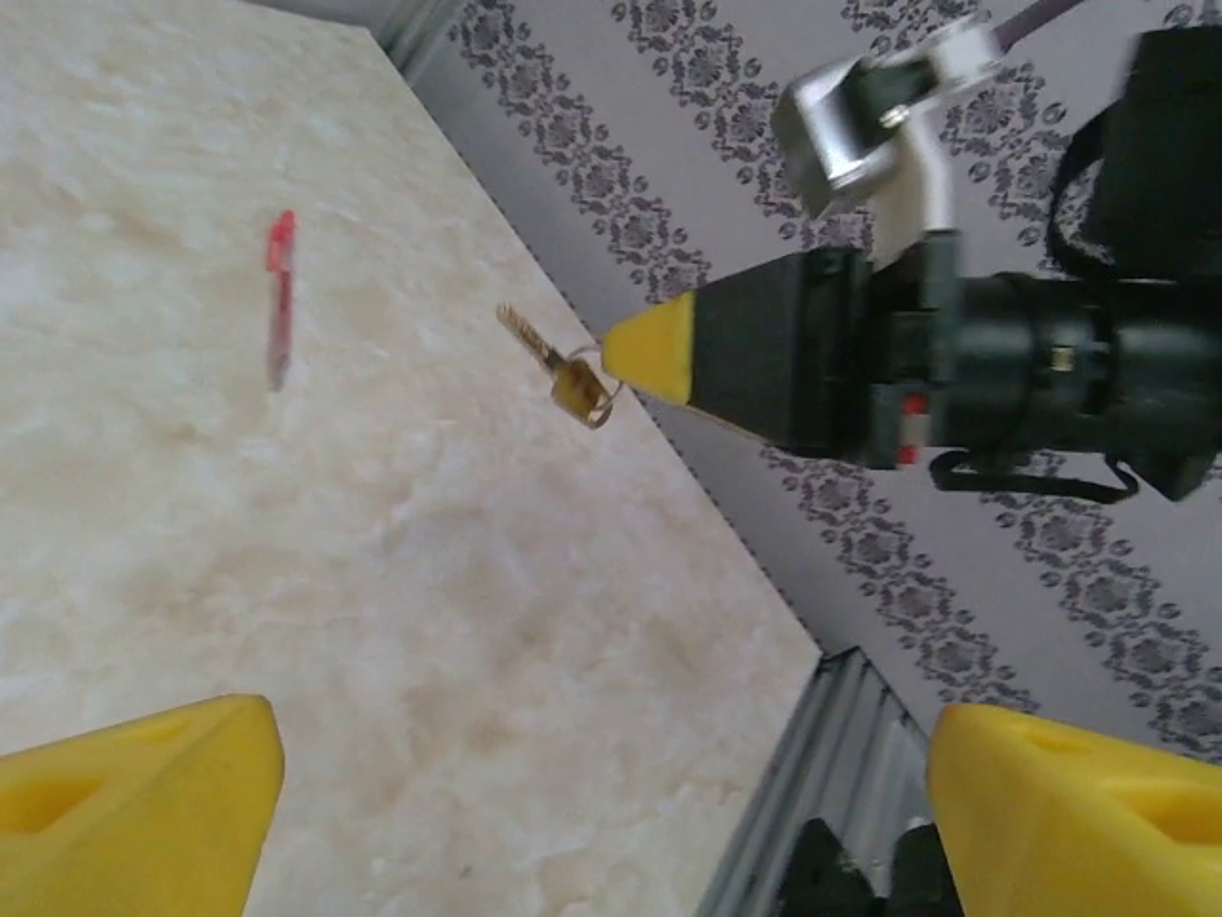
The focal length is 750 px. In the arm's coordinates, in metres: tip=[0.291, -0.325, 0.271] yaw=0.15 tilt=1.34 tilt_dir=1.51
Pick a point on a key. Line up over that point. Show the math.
Key: pixel (579, 390)
Spot straight below the gripper: below the picture
Offset right in the picture ≈ 0.041 m
Offset up in the picture ≈ 0.160 m
Picture right, in the arm's axes = (cos(yaw), sin(yaw)) = (cos(0.15), sin(0.15)) = (0.989, 0.149)
Picture up, in the arm's axes = (-sin(yaw), cos(yaw)) = (-0.149, 0.989)
Move = offset right × picture right + offset up × picture up = 0.041 × (0.989, 0.149) + 0.160 × (-0.149, 0.989) = (0.017, 0.164) m
Goal = tip + move = (0.291, -0.325) + (0.017, 0.164) = (0.308, -0.161) m
Length of the move = √(0.017² + 0.164²) = 0.165 m
Lined up to begin with (within 0.02 m)? 0.165 ≥ 0.02, so no
